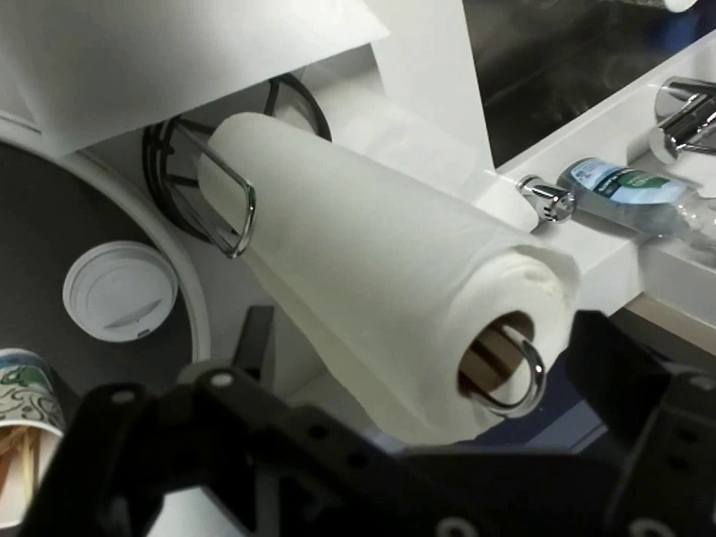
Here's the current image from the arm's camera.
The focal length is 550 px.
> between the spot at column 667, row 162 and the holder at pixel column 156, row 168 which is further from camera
the spot at column 667, row 162
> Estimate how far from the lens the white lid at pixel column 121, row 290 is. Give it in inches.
17.3 inches
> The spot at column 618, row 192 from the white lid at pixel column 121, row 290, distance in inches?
21.5 inches
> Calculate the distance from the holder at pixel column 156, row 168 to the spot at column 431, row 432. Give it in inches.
12.5 inches
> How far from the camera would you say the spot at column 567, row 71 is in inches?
26.0 inches
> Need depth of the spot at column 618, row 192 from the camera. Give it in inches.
25.7 inches
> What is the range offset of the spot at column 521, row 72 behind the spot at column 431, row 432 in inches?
15.0 inches
